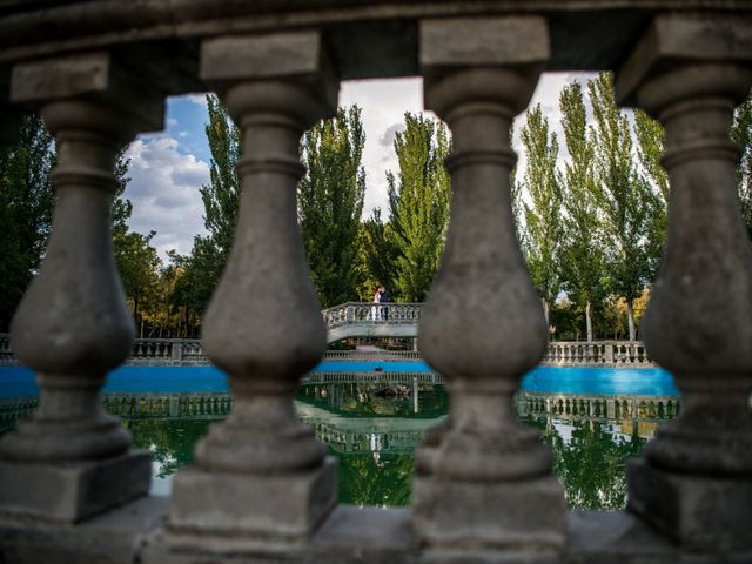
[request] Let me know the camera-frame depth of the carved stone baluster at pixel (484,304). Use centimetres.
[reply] The distance from the camera to the carved stone baluster at pixel (484,304) is 69.2 centimetres.
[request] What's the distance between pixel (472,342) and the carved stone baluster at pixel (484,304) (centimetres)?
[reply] A string stretched from pixel (472,342) to the carved stone baluster at pixel (484,304) would measure 4.6 centimetres.
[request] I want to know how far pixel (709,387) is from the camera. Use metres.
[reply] Seen from the camera, pixel (709,387) lies at a depth of 0.705 metres.
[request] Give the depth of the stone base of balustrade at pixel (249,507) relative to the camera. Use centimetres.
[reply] The stone base of balustrade at pixel (249,507) is at a depth of 69.7 centimetres.
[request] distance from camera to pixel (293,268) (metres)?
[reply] The camera is separated from pixel (293,268) by 0.739 metres.
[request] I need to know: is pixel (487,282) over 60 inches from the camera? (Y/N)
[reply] N
